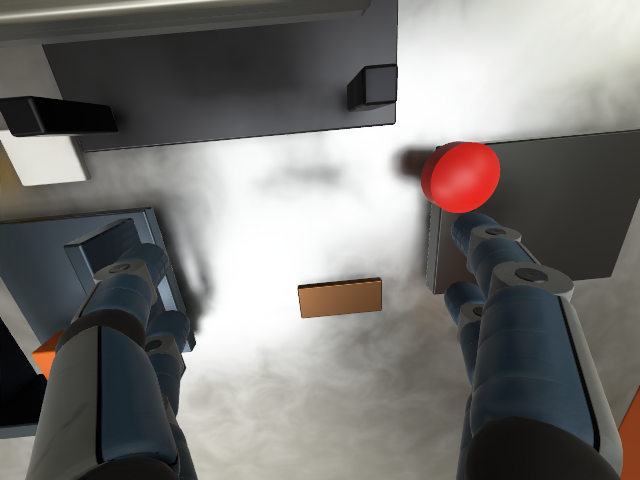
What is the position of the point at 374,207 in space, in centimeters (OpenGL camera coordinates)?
(5.3, 3.2, -26.5)

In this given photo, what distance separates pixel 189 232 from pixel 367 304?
0.647 feet

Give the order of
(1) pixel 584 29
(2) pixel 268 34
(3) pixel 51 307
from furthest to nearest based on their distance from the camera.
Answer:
(3) pixel 51 307 → (1) pixel 584 29 → (2) pixel 268 34

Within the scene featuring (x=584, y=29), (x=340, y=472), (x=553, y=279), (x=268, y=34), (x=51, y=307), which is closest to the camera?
(x=553, y=279)

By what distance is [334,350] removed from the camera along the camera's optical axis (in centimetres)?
33.0

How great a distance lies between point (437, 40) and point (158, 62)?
0.686 ft

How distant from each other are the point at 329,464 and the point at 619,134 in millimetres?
518

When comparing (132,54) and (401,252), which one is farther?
(401,252)

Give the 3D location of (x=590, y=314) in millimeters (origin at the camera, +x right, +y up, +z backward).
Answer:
(324, -89, -327)

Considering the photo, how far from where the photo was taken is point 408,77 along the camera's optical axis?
0.225 meters

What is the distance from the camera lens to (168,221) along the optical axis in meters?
0.261

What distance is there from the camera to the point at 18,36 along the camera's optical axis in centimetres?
6.6

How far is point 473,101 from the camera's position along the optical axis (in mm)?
234

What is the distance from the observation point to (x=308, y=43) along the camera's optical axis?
188mm

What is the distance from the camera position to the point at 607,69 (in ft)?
0.753

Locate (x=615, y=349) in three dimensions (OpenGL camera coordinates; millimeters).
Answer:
(380, -141, -351)

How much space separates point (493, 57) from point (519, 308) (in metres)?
0.249

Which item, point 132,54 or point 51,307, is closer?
point 132,54

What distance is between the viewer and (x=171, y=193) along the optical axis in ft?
0.823

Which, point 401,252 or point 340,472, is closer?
point 401,252

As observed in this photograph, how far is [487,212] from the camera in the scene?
0.240 metres

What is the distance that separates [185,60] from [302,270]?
0.199m

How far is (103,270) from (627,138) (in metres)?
0.363
